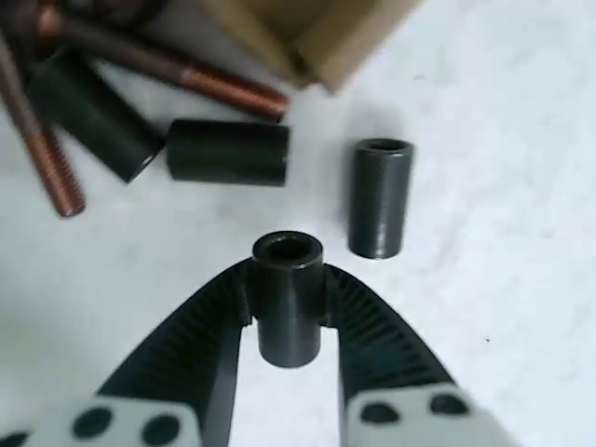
(1) How far away from the viewer does the spot at (219,285) sit?
Solution: 4.7 in
(2) Tell me if the spot at (548,141) is nearer to the camera than 3 in. Answer yes or no.
Solution: No
(3) How far away does the spot at (90,142) sit from the point where this was shot?
Solution: 4.6 in
(4) Estimate how far from the lens the spot at (332,205) is.
Solution: 5.7 in
(5) Camera-to-spot at (167,52) range?
Solution: 4.5 in
(6) Between the spot at (190,343) and the spot at (505,415), which is further from where the shot was taken?
Solution: The spot at (505,415)
